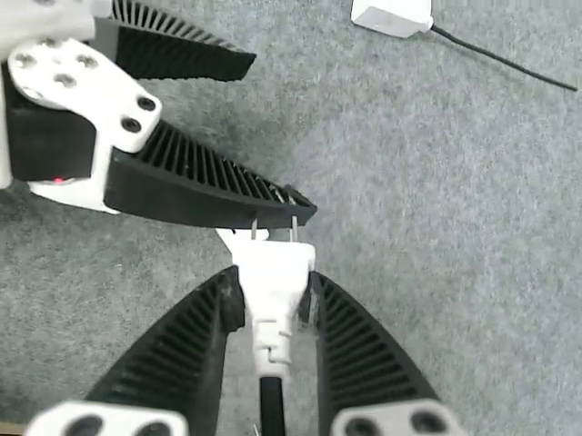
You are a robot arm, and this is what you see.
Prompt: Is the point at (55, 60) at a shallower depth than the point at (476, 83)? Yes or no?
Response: Yes.

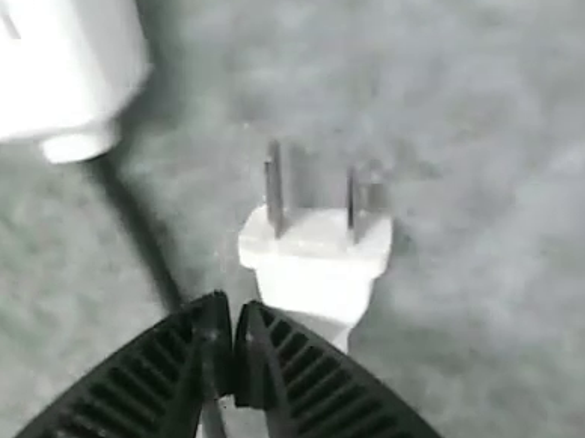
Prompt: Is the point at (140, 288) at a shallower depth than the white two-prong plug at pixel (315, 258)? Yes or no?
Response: No.

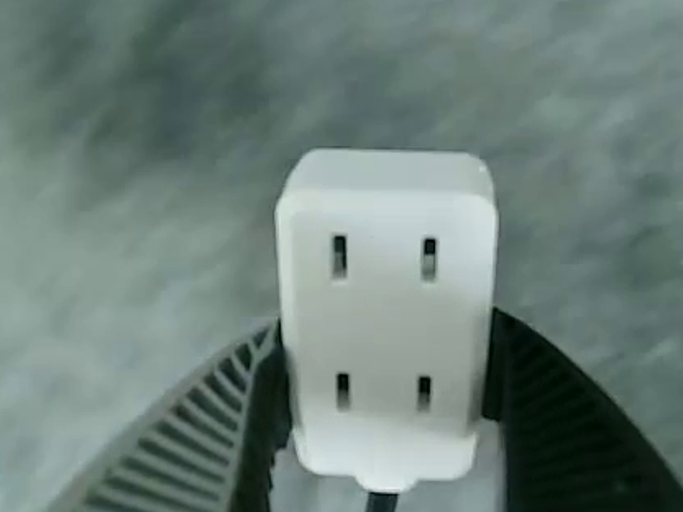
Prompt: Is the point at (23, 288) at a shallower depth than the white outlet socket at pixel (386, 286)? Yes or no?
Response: No.

